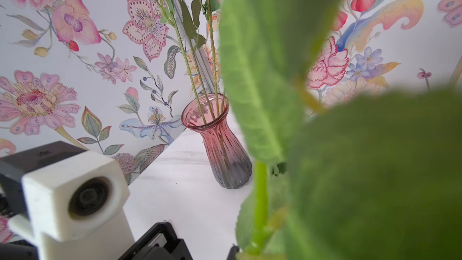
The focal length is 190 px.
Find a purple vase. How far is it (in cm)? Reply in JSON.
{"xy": [229, 160], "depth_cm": 43.9}
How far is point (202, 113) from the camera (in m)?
0.381
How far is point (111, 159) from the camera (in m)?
0.092
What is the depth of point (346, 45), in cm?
40.3
